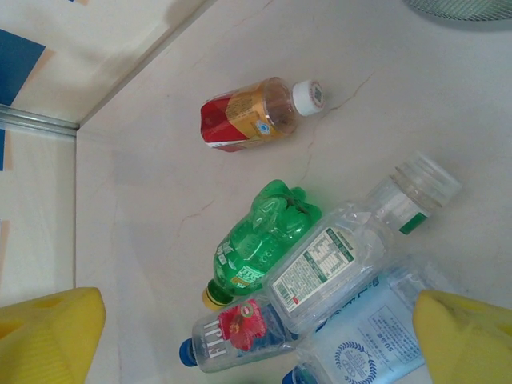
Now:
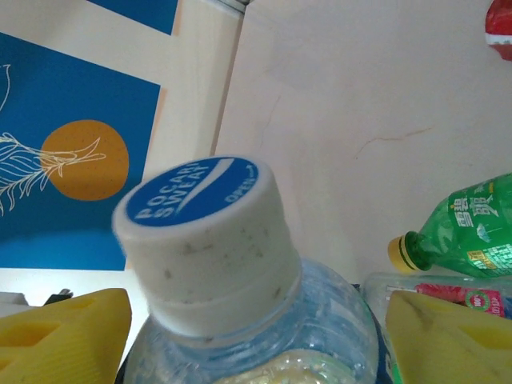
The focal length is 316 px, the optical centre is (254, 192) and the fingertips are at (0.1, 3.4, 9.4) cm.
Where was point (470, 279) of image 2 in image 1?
[243, 297]
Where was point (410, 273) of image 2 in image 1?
[220, 309]
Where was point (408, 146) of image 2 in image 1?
[204, 217]
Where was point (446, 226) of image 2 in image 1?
[218, 267]
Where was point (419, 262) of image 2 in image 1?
[222, 299]
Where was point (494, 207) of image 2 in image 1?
[231, 246]
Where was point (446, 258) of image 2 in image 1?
[228, 289]
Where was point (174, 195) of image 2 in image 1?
out of view
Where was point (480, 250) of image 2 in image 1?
[235, 275]
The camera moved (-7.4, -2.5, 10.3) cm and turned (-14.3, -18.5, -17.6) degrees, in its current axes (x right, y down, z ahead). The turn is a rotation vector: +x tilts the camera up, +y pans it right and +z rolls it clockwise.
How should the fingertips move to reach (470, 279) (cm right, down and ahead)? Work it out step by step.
Match in image 1: (243, 297)
Lens distortion: small
Without the rotation = (243, 297) rotated by (14.3, 18.5, 17.6) degrees = (325, 224)
Disparity in x = 325 - 470 = -145 px
Pixels from centre = 325 - 254 = 71 px
Depth = (focal length * move right - pixels from centre * move ahead) / disparity = (316 * (-7.4) - 71 * 10.3) / (-145) = (-2338.4 - 731.3) / (-145) = -3069.7 / (-145) = 21.2 cm
Right of the camera ~ 14.7 cm
Down from the camera ~ 6.0 cm
From the fingertips = (right, down, depth) - fingertips = (14.7, 6.0, 21.2) - (0.1, 3.4, 9.4) = (14.6, 2.6, 11.8) cm
Between the fingers? no
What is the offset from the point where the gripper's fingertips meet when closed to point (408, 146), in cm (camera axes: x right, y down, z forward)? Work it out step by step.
Match in image 1: (204, 217)
Lens distortion: small
Without the rotation = (204, 217) rotated by (14.3, 18.5, 17.6) degrees = (313, 137)
Disparity in x = 313 - 408 = -95 px
Pixels from centre = 313 - 254 = 59 px
Depth = (focal length * move right - pixels from centre * move ahead) / disparity = (316 * (-7.4) - 59 * 10.3) / (-95) = (-2338.4 - 607.7) / (-95) = -2946.1 / (-95) = 31.0 cm
Right of the camera ~ 15.3 cm
Down from the camera ~ -4.6 cm
From the fingertips = (right, down, depth) - fingertips = (15.3, -4.6, 31.0) - (0.1, 3.4, 9.4) = (15.2, -8.0, 21.6) cm
Between the fingers? no
